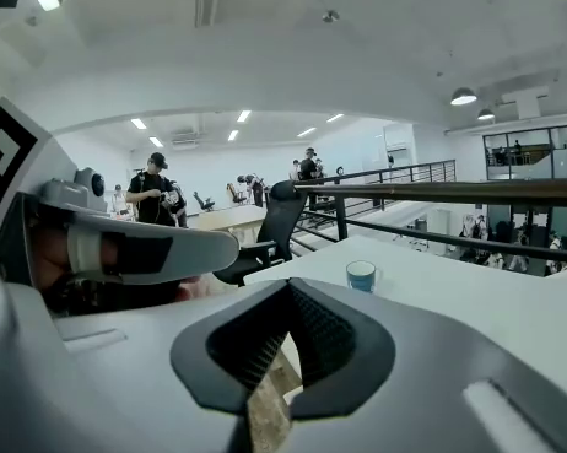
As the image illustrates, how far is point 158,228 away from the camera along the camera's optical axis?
0.09 meters

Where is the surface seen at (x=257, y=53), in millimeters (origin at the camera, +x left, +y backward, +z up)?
(409, -1908, 2402)

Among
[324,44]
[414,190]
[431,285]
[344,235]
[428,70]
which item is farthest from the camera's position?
[428,70]

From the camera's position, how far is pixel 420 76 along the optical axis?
107.83 inches

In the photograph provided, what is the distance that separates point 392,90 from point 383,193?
380.4cm

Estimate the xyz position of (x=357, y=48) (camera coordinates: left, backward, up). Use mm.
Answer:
(-1371, -2286, 3212)

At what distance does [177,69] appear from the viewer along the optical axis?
1.67 m

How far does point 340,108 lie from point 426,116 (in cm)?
297.5

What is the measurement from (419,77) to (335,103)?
2584 millimetres

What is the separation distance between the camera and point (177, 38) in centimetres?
148.7

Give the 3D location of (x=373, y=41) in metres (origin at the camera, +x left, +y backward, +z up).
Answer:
(-1.648, -2.104, 3.285)

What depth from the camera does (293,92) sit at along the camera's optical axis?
2.32 metres

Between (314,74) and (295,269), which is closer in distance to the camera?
(295,269)

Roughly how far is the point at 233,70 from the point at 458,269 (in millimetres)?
2940

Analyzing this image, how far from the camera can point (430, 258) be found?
0.57 metres

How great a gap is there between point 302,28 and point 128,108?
2843mm

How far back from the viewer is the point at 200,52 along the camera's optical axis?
1672 millimetres

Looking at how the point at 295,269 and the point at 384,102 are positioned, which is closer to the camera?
the point at 295,269

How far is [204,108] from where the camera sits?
202.7cm

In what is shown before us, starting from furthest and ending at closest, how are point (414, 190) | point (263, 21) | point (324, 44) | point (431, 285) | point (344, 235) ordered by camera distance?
point (324, 44)
point (263, 21)
point (344, 235)
point (414, 190)
point (431, 285)

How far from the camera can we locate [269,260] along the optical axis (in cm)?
125.3

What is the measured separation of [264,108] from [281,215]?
171.7cm

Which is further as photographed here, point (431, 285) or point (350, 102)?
point (350, 102)
